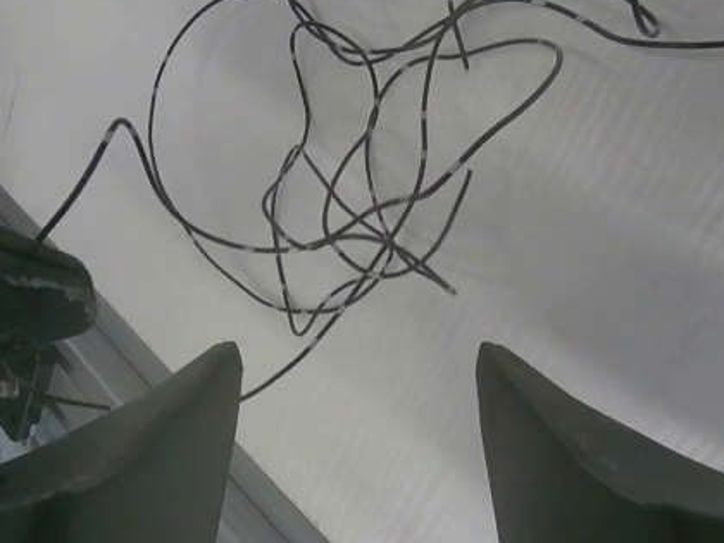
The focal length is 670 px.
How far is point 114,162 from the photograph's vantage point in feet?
1.034

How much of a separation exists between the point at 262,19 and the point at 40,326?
16.1 centimetres

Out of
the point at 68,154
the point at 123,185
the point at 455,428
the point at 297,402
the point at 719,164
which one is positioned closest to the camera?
the point at 719,164

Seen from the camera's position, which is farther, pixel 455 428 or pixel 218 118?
pixel 218 118

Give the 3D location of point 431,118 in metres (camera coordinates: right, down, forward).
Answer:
(0.023, -0.050, 0.221)

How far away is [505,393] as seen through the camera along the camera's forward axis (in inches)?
4.89

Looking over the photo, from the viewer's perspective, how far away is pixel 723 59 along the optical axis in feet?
0.565

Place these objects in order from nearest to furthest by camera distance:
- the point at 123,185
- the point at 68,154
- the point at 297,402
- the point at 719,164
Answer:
the point at 719,164
the point at 297,402
the point at 123,185
the point at 68,154

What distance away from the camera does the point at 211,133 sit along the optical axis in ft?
0.911

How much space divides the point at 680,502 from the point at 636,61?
15.0 cm

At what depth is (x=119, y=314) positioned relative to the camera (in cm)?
32.3

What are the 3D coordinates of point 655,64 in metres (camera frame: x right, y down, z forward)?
(0.079, -0.056, 0.181)

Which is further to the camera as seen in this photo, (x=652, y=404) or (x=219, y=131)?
(x=219, y=131)

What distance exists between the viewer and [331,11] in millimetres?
240

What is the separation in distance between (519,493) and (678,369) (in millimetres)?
94

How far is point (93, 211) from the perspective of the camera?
0.328 m

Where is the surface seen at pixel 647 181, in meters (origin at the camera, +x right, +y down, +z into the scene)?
(0.079, -0.025, 0.185)

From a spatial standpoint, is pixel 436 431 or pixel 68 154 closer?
pixel 436 431

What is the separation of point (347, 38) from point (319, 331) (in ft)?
0.348

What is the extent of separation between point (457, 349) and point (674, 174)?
84 mm

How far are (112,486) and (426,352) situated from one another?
16.1 centimetres

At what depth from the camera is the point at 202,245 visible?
286 mm

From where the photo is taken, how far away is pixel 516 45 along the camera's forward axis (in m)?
0.203
